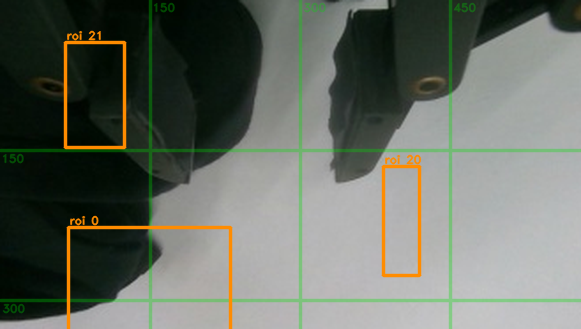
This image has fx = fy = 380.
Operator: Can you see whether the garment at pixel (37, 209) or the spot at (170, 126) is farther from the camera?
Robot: the garment at pixel (37, 209)
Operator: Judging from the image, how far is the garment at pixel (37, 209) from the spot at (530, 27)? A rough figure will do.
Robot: 207 millimetres
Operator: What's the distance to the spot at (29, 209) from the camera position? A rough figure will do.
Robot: 163 millimetres
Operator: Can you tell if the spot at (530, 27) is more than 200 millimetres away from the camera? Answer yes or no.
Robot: no
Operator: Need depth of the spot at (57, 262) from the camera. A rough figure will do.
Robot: 179 millimetres
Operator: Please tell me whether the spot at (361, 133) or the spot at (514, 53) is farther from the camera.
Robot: the spot at (514, 53)
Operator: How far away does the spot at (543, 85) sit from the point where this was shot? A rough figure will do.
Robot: 146 millimetres
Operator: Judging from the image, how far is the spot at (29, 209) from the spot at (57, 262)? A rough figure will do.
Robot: 31 millimetres
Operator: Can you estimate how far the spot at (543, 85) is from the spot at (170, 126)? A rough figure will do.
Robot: 139 millimetres
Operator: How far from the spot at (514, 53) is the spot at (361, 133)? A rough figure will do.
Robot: 98 millimetres
